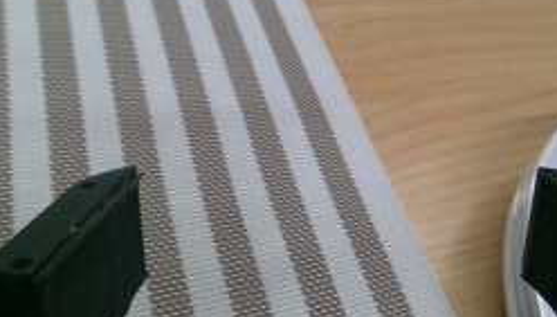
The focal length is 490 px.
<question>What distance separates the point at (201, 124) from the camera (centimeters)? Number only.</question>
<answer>18.0</answer>
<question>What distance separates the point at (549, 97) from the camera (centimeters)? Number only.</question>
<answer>24.0</answer>
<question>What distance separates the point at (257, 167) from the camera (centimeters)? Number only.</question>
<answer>17.6</answer>
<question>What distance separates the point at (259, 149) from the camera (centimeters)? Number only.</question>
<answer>18.0</answer>
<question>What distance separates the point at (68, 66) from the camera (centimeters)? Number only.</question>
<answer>18.2</answer>
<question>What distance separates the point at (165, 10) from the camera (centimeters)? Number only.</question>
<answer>21.0</answer>
